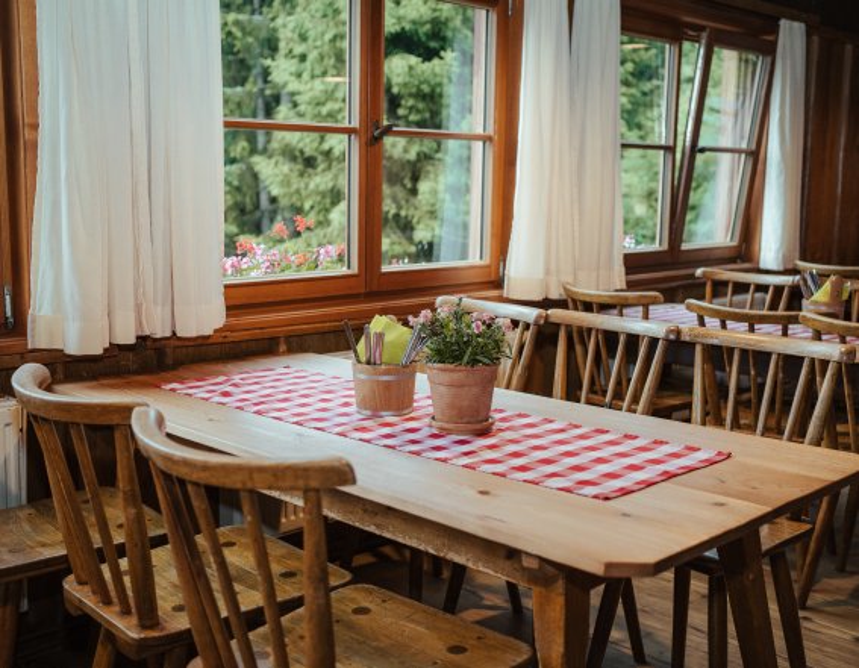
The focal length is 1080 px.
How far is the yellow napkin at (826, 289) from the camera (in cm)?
371.1
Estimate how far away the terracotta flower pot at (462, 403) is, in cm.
220.5
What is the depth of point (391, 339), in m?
2.346
